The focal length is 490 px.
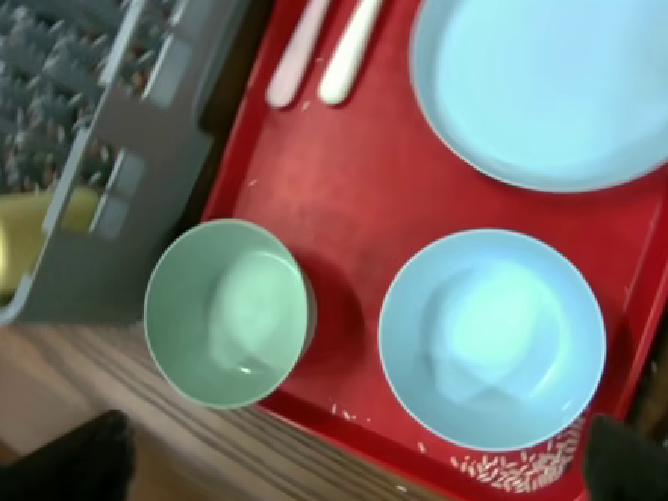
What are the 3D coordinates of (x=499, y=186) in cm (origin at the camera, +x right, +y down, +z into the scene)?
(10.6, -4.1, 31.0)

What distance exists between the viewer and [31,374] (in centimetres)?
42.6

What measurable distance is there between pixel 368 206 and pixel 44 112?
290 mm

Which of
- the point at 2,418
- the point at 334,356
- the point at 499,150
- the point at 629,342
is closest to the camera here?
the point at 629,342

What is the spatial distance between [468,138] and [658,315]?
15.2 centimetres

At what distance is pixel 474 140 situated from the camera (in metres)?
0.31

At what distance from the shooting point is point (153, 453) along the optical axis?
378 mm

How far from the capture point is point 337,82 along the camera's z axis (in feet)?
1.15

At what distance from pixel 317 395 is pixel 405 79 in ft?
0.74

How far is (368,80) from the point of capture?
1.140 feet

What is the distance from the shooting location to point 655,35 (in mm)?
285

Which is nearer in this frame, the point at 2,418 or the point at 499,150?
the point at 499,150

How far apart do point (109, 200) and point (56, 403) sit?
19.8 centimetres

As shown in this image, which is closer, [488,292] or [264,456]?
[488,292]

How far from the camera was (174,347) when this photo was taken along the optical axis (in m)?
0.34

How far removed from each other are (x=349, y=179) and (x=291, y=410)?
6.44 inches

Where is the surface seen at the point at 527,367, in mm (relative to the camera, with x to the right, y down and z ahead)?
(118, 70, 290)

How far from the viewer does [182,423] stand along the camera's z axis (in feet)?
1.22

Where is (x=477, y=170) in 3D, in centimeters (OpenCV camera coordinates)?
(9.4, -5.2, 31.6)

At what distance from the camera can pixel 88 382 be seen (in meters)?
0.41

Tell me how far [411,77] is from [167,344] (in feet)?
0.81

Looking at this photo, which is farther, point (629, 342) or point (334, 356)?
point (334, 356)

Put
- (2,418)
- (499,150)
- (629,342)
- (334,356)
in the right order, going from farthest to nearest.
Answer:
(2,418), (334,356), (499,150), (629,342)
